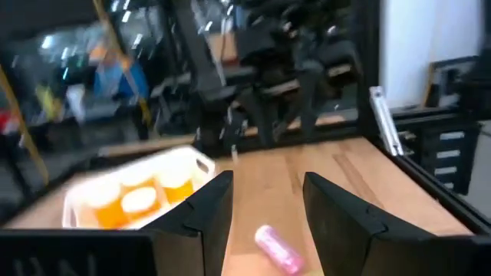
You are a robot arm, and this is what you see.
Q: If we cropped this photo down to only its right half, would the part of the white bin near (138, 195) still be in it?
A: no
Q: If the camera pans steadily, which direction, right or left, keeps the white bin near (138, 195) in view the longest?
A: left
